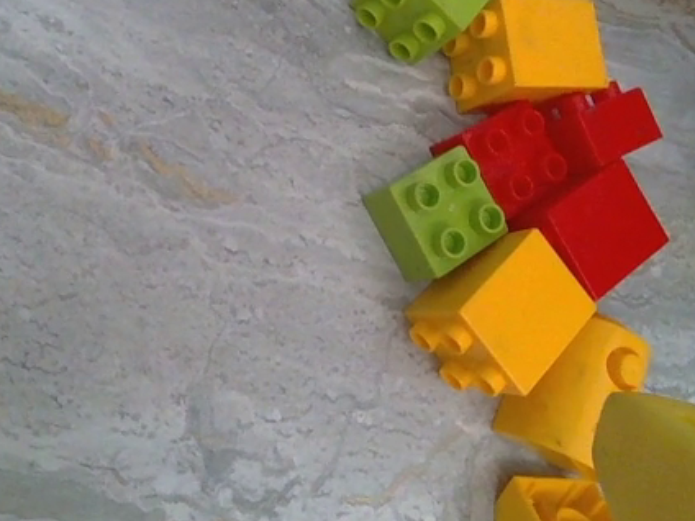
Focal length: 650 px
What's the depth of the orange-yellow lego at (499, 318) in this frame in meters? Leave out the unit.
0.182

To grasp the orange-yellow lego at (499, 318), what opening width is needed in meters? Leave out the unit.
0.049

